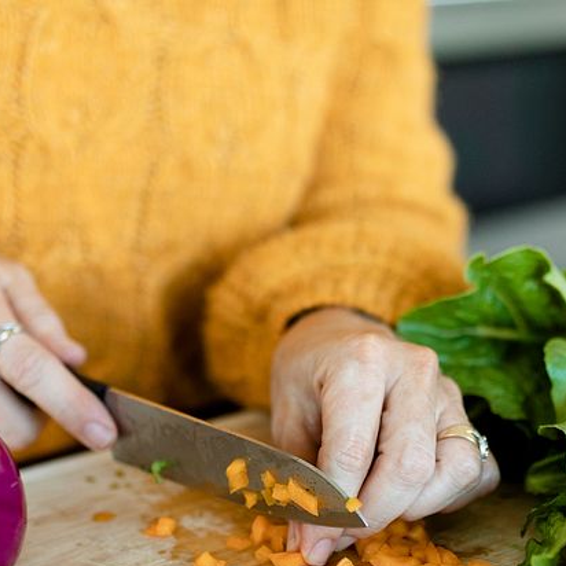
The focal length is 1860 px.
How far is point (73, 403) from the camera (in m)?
0.870
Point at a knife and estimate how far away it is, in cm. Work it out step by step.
Pixel: (213, 455)
Edge pixels: (76, 372), (364, 521)
Apparent span = √((364 − 76)² + (521 − 372)²) = 324 px
Actual span ≈ 15.0 cm
Distance from the camera = focal length × actual span ÷ apparent span = 1860 × 15.0 ÷ 324 = 86.1 cm
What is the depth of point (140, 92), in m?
0.964
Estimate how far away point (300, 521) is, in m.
0.820
